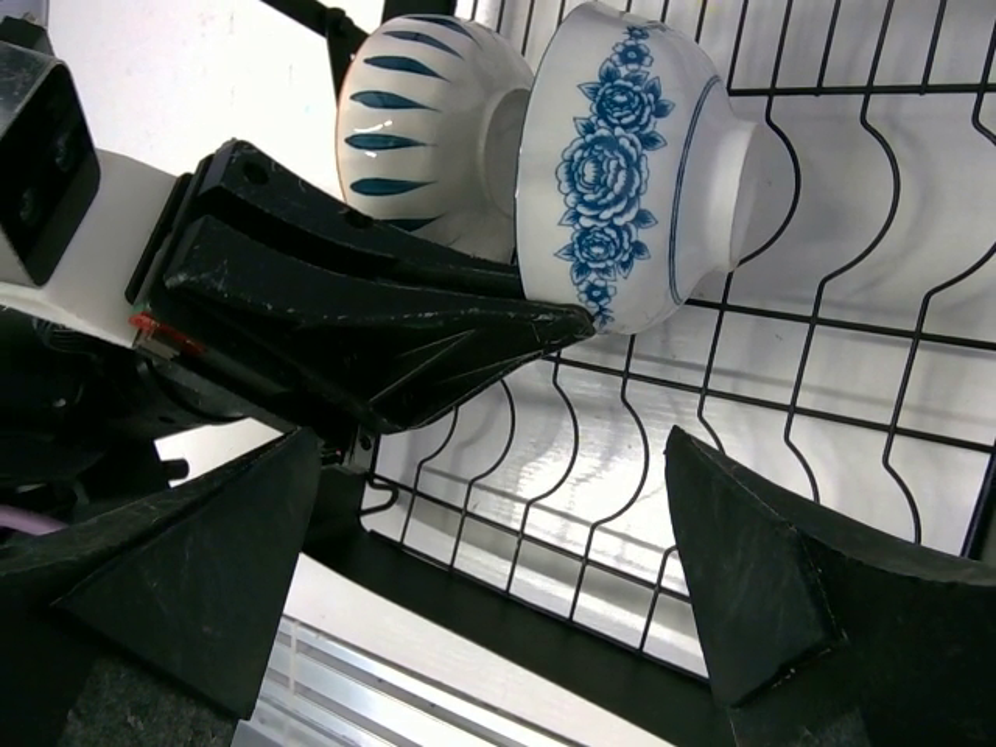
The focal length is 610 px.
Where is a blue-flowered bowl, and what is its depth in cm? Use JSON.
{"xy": [623, 156], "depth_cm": 17.8}
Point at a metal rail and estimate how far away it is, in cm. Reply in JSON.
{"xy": [360, 685], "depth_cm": 39.3}
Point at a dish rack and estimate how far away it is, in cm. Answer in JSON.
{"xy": [848, 333], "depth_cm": 24.4}
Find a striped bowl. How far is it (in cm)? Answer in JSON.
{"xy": [424, 126], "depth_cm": 23.2}
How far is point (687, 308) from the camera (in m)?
0.275
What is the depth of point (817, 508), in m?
0.096
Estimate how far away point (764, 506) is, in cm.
9.5
